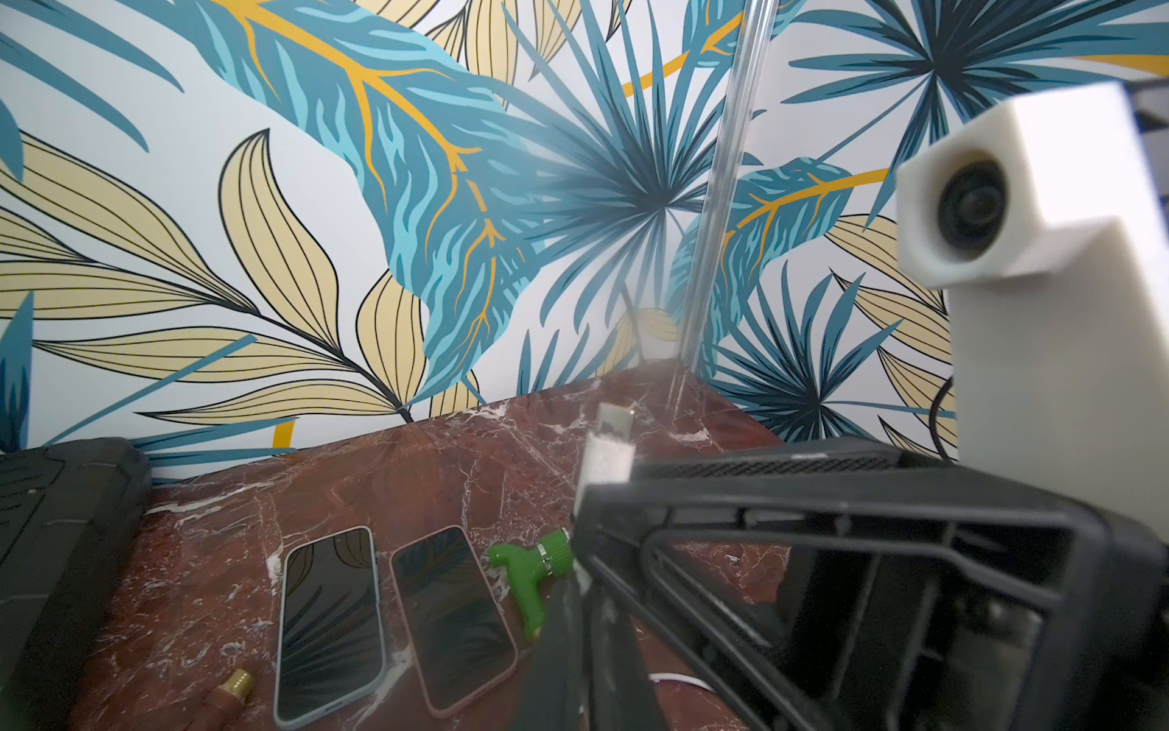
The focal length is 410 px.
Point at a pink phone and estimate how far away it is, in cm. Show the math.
Pixel: (452, 616)
Edges: (410, 543), (480, 694)
Apparent span = √((480 − 410)² + (694 − 543)²) = 166 px
Physical span ≈ 14.6 cm
Distance = focal length × physical span ÷ apparent span = 410 × 14.6 ÷ 166 = 36.1 cm
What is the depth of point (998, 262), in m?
0.086
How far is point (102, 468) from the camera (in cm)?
37.5
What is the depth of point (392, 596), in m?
0.380
